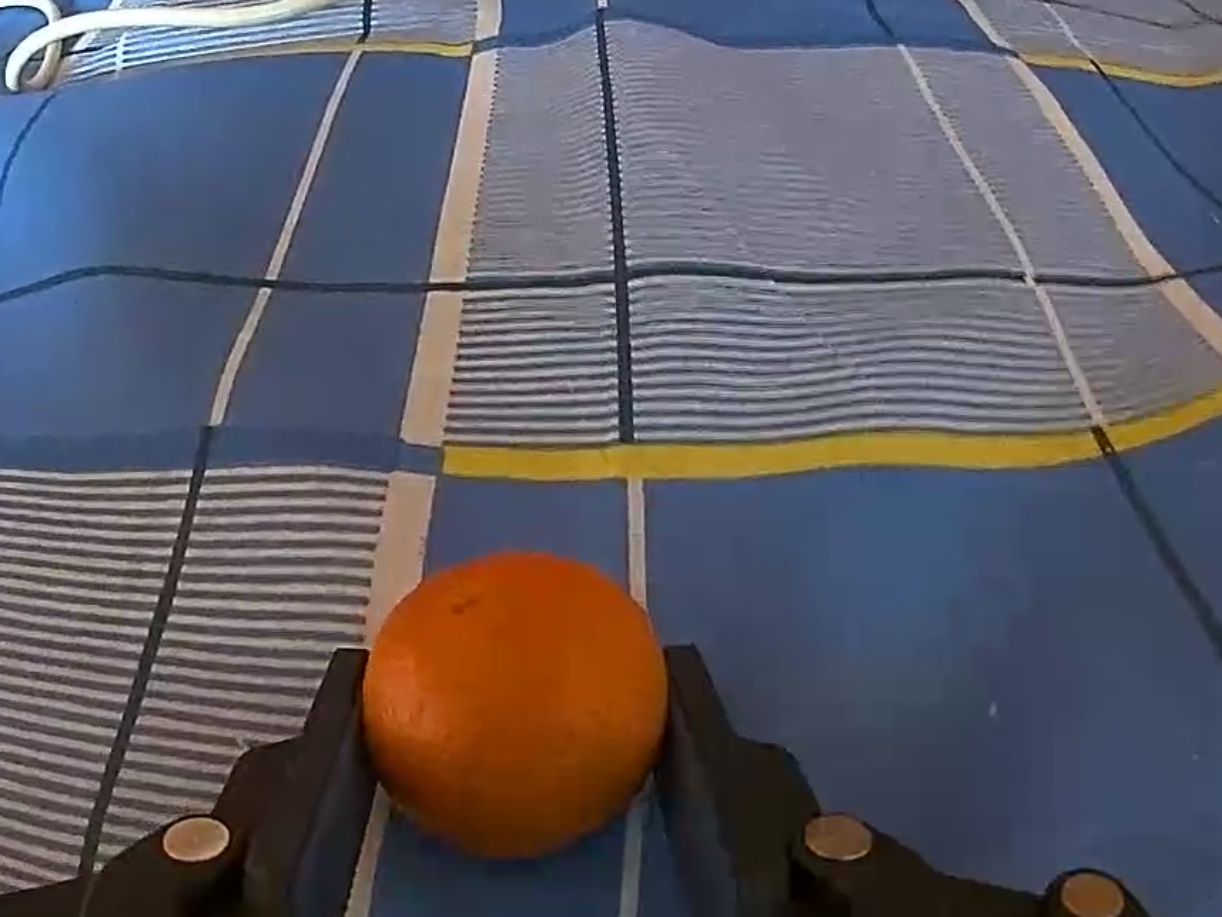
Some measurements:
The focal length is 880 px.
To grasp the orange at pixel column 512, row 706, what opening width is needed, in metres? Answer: 0.037 metres.
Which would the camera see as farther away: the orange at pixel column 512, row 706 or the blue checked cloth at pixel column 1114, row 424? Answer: The blue checked cloth.
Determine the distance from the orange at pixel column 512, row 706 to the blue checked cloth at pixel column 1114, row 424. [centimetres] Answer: 13.2 centimetres.
